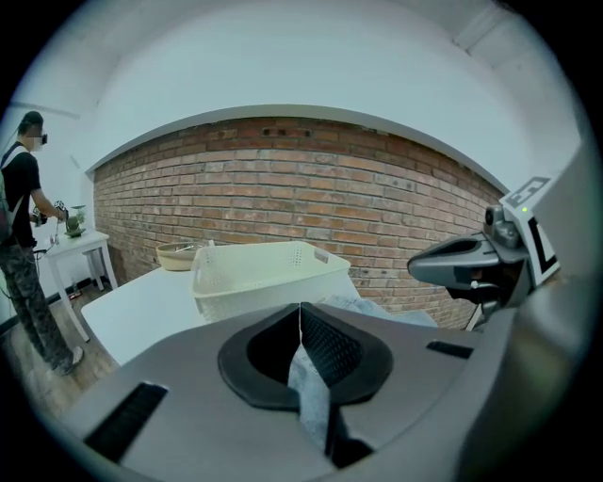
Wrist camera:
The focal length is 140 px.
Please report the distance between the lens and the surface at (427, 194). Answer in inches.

22.9 inches.

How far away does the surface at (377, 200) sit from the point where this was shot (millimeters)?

610 millimeters.

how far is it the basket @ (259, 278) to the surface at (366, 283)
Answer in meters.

0.557 meters.

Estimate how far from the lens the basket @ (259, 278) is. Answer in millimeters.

476 millimeters.

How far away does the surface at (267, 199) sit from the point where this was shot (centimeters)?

63.9 centimeters.

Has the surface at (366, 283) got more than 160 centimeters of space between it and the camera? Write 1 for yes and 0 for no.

0

